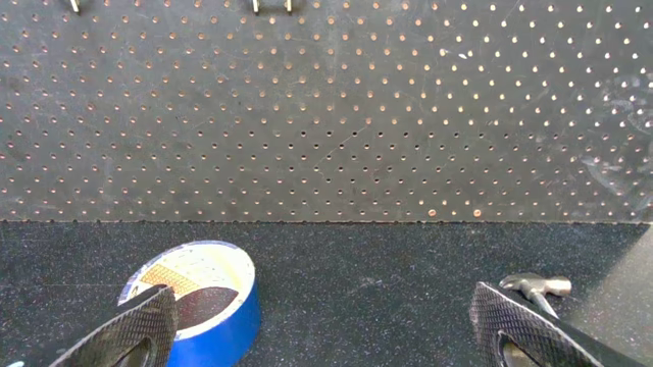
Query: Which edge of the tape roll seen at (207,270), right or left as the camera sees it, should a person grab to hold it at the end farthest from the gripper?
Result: left
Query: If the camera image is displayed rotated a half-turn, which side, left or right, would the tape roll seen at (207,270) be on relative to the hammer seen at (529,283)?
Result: right
